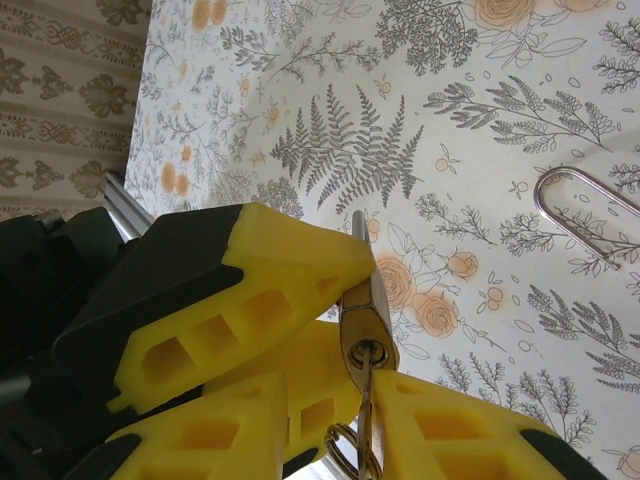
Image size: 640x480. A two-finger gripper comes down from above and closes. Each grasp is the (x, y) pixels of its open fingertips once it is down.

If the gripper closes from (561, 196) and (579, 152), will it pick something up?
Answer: Yes

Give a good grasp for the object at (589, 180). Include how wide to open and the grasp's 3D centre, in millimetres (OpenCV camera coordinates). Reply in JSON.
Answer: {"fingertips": [[560, 200], [579, 146]], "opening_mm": 28, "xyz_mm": [128, -34, 201]}

